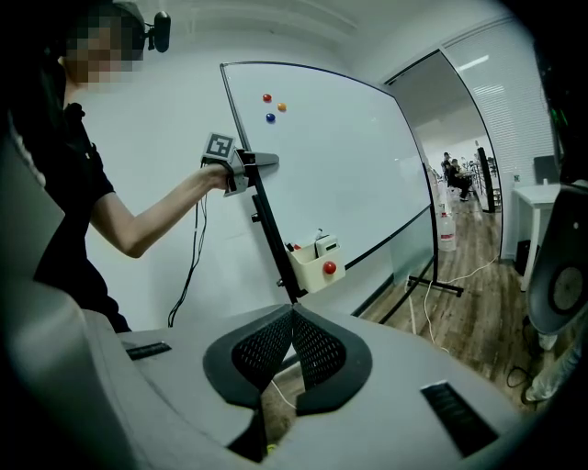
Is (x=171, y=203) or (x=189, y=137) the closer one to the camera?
(x=171, y=203)

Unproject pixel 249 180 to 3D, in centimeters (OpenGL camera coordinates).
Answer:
(-12.8, 15.0, -36.5)

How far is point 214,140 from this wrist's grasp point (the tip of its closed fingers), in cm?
33.8

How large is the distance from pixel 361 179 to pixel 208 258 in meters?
0.858

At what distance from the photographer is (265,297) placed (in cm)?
81.0

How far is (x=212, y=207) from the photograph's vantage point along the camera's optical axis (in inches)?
28.19

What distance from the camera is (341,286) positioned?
103.7 cm

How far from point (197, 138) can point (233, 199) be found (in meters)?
0.494

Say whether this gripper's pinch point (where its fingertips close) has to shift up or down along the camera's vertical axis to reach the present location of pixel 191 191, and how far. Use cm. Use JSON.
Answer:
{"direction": "up", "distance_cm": 14.7}

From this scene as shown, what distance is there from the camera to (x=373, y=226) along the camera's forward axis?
55.9 cm

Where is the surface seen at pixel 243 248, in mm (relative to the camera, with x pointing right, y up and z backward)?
(-302, -87, -775)

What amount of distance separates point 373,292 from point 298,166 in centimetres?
139.1

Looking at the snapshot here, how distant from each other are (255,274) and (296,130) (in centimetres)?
75.0

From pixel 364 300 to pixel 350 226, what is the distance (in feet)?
3.417

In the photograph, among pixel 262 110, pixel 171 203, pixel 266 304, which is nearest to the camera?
pixel 171 203

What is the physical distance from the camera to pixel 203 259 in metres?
0.673

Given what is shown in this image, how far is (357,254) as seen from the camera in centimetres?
52.2

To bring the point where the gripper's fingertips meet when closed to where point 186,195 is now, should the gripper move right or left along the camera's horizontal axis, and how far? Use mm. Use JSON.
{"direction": "left", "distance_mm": 235}

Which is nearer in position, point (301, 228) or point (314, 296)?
point (301, 228)

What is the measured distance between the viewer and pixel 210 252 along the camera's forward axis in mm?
693

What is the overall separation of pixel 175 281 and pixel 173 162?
693 millimetres

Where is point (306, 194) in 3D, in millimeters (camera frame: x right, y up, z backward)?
(37, 127, -437)

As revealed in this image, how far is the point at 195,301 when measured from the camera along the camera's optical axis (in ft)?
2.064

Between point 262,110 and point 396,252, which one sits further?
point 396,252

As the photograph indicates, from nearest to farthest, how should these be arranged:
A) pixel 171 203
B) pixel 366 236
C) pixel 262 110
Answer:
pixel 171 203, pixel 262 110, pixel 366 236

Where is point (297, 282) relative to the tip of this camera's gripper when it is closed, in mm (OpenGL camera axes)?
(14, -98, -306)

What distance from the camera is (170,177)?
1.998 feet
